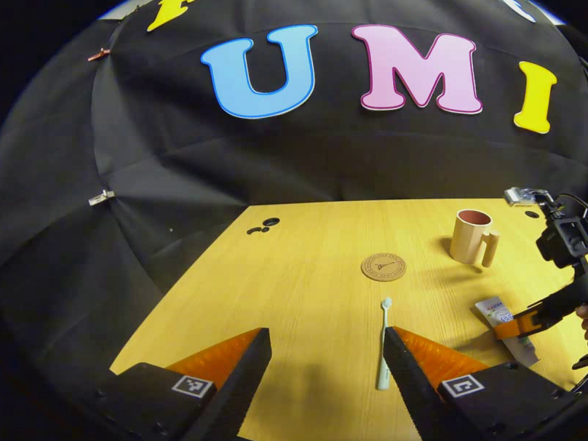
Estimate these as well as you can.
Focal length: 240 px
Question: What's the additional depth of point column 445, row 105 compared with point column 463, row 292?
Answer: ~15.8 cm

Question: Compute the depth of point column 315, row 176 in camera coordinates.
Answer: ~68.6 cm

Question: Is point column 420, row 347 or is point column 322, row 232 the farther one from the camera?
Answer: Point column 322, row 232

